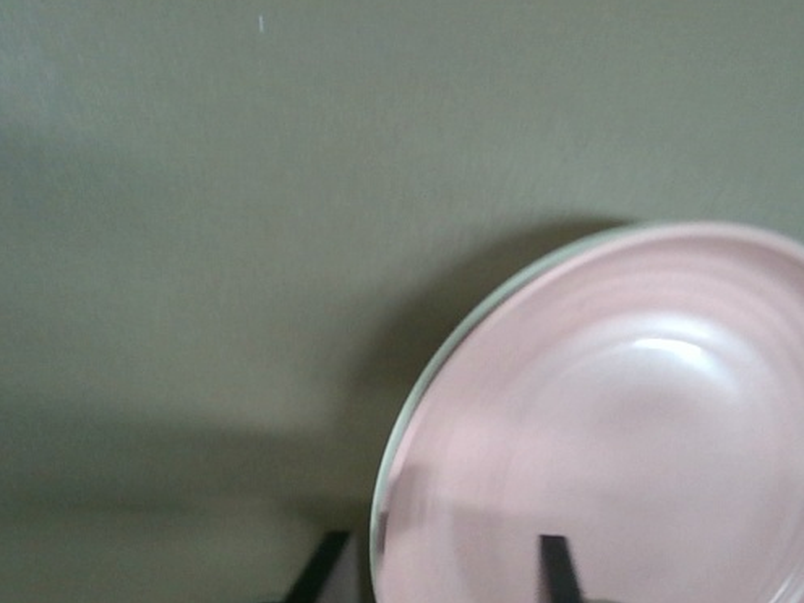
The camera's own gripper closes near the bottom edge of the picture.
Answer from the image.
Measured left/right from the fingertips, the pink plate at [675, 459] sits 3 inches to the right.
